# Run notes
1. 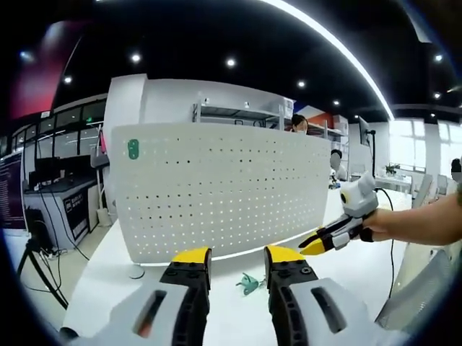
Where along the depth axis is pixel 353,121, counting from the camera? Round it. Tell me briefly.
The z-distance from the camera to pixel 353,121 is 4.26 m.
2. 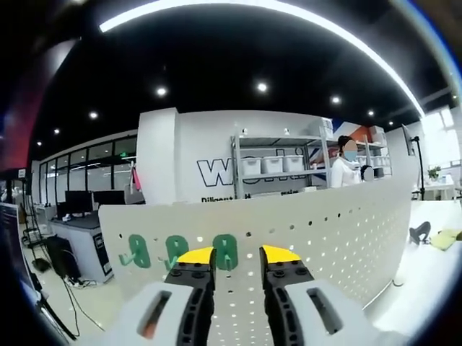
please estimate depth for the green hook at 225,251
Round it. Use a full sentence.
Looking through the camera, the green hook at 225,251 is about 0.15 m away.
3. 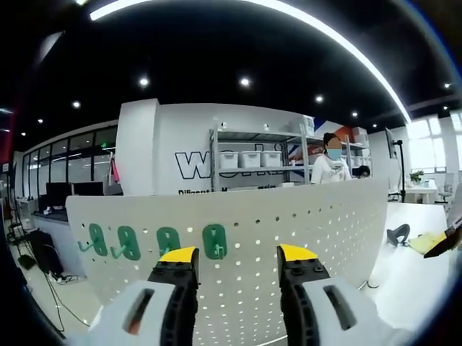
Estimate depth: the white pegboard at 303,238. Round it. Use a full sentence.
The white pegboard at 303,238 is at a depth of 0.19 m.
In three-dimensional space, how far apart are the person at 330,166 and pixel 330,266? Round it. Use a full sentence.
The Euclidean distance from the person at 330,166 to pixel 330,266 measures 1.39 m.
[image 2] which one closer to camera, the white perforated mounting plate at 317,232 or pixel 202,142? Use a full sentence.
In the depth comparison of the white perforated mounting plate at 317,232 and pixel 202,142, the closer one is the white perforated mounting plate at 317,232.
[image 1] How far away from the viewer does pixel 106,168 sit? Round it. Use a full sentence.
The estimated depth of pixel 106,168 from the camera is 1.80 m.
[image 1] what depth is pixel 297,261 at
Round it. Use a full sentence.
Judging by eye, pixel 297,261 is 0.08 m from the camera.
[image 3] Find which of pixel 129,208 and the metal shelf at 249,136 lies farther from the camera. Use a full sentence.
Seen from the camera, of pixel 129,208 and the metal shelf at 249,136 the further one is the metal shelf at 249,136.
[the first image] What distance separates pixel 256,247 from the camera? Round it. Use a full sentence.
Seen from the camera, pixel 256,247 lies at a depth of 0.44 m.
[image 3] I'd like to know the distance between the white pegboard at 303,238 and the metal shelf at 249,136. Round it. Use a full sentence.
The actual distance between the white pegboard at 303,238 and the metal shelf at 249,136 is close to 2.32 m.
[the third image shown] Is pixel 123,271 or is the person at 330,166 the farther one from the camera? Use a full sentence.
Between pixel 123,271 and the person at 330,166, the greater distance from the camera belongs to the person at 330,166.
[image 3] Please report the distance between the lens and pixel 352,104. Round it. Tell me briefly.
In camera coordinates, pixel 352,104 has a depth of 2.79 m.
